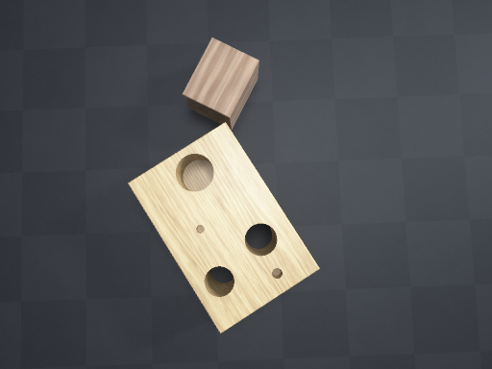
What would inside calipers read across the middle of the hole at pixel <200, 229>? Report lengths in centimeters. roughly 0.6 cm
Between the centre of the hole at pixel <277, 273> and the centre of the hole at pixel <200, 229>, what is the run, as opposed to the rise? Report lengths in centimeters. roughly 6.4 cm
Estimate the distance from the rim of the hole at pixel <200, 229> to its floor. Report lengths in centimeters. roughly 0.8 cm
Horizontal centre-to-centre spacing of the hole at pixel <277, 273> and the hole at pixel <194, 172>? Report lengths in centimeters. roughly 9.4 cm
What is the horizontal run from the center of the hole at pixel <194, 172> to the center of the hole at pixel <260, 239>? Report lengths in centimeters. roughly 6.9 cm
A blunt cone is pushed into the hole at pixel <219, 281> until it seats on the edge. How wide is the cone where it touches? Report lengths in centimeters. roughly 2.2 cm
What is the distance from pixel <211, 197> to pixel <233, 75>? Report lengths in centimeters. roughly 9.6 cm
